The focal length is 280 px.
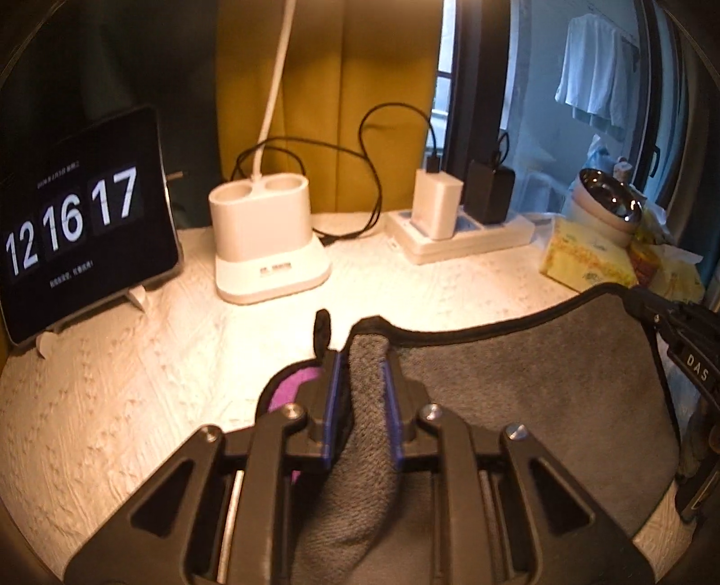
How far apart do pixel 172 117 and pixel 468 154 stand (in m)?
0.424

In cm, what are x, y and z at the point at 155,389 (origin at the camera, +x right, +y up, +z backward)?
(-13.5, -6.6, -13.9)

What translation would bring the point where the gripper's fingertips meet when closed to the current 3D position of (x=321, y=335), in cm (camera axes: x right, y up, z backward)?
(-2.2, 0.7, -3.7)

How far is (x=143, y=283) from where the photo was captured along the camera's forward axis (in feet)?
0.648

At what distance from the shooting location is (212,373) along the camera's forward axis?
0.514 feet

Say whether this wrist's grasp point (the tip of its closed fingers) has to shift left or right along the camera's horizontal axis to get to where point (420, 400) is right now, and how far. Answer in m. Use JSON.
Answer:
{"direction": "right", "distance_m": 0.021}

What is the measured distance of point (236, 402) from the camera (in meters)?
0.144

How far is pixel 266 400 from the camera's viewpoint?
0.145m

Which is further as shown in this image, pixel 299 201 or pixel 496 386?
pixel 299 201

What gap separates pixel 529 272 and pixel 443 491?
27.9 cm

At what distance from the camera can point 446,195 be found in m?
0.224

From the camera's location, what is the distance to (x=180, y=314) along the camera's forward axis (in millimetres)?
191

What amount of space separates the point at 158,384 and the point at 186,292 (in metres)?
0.095

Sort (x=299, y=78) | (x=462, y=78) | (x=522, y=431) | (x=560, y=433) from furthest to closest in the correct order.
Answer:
(x=462, y=78) → (x=299, y=78) → (x=560, y=433) → (x=522, y=431)

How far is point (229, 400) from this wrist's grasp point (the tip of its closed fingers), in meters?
0.084

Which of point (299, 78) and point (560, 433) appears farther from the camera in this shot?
point (299, 78)

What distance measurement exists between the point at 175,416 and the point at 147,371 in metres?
0.047

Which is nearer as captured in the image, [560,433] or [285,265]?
[560,433]

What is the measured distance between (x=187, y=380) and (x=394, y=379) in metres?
0.139

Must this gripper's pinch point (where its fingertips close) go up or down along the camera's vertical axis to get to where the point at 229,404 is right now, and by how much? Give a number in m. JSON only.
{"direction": "down", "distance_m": 0.033}

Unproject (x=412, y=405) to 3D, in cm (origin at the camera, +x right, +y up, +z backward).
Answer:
(1.7, -3.6, -8.1)

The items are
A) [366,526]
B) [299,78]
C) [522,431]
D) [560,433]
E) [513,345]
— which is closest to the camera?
[522,431]

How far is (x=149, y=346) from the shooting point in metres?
0.164

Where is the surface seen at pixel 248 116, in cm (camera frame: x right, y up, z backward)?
(-10.6, 17.0, -21.4)

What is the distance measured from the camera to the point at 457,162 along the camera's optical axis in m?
0.413

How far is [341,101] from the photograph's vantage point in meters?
0.226
